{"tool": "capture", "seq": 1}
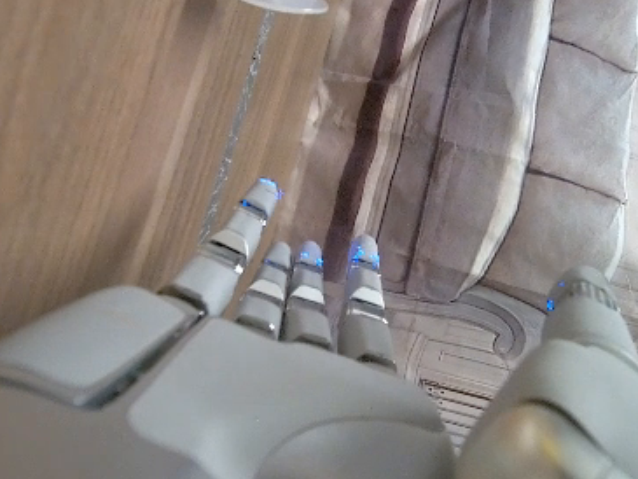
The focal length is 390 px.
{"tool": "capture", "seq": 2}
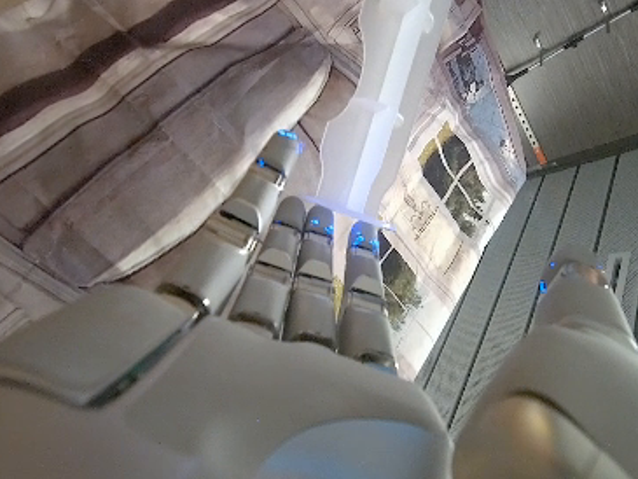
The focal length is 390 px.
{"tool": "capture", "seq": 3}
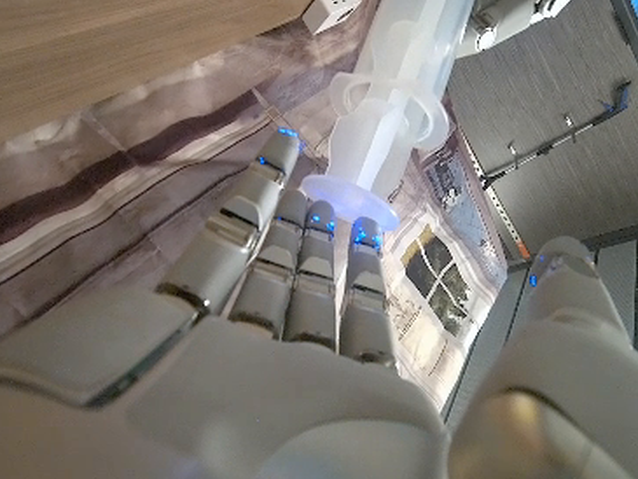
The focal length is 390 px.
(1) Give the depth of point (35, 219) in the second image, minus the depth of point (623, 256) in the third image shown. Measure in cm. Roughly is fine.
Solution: -139 centimetres
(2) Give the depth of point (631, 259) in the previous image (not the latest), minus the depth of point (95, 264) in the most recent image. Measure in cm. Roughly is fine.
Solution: 97 centimetres
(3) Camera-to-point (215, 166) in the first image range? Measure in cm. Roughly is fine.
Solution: About 28 centimetres
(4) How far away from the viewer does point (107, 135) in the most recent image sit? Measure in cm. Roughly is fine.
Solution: About 60 centimetres
